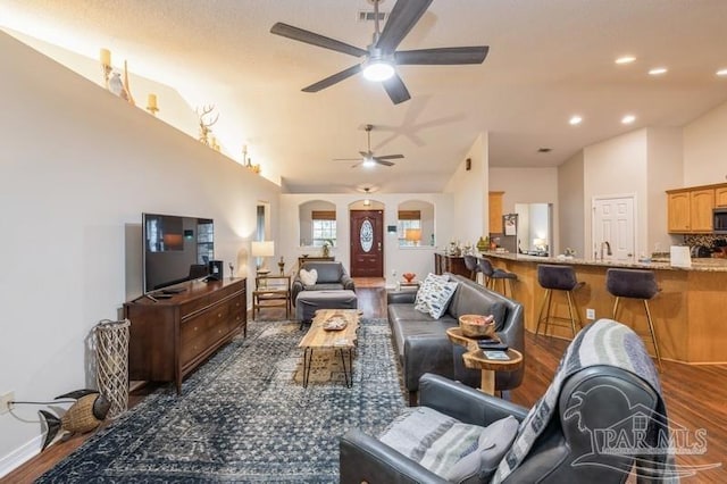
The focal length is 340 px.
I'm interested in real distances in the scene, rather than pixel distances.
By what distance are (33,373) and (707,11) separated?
579 cm

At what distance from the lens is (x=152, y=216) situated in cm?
290

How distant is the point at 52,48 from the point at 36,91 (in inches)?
48.9

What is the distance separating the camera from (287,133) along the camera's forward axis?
20.4ft

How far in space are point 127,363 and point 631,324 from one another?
15.8ft

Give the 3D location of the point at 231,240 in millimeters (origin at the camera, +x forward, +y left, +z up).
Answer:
(5297, 2069, 27)

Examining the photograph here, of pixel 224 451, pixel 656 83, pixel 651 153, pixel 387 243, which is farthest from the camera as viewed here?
pixel 387 243

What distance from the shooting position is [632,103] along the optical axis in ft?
16.6

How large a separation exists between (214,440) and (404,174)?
723 cm

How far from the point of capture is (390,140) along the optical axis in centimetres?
652

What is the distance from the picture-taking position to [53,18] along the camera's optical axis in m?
2.57

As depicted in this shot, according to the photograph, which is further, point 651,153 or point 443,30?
point 651,153

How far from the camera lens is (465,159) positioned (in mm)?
7387

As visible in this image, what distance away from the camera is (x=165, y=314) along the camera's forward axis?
106 inches

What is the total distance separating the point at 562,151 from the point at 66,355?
321 inches

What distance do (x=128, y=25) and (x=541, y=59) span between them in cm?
399

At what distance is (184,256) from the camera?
341cm

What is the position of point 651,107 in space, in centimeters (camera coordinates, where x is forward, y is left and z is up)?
(515, -438, 205)

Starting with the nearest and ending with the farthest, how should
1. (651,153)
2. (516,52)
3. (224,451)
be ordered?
(224,451)
(516,52)
(651,153)

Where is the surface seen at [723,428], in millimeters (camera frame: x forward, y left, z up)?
(2248, -2386, -1240)

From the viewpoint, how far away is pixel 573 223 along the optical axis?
7355 mm

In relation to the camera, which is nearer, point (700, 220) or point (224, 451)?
point (224, 451)
